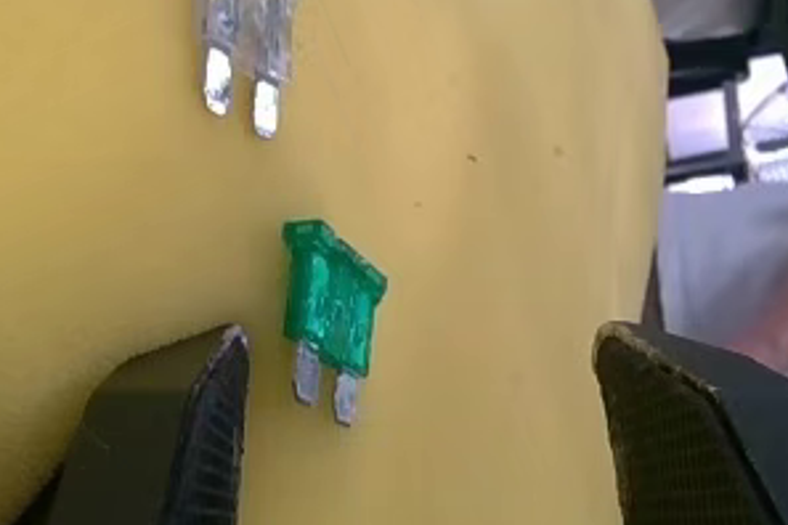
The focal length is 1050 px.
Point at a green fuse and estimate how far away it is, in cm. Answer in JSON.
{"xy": [338, 290], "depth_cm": 12.5}
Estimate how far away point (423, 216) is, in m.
0.17
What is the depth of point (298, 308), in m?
0.12
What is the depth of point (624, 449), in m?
0.09
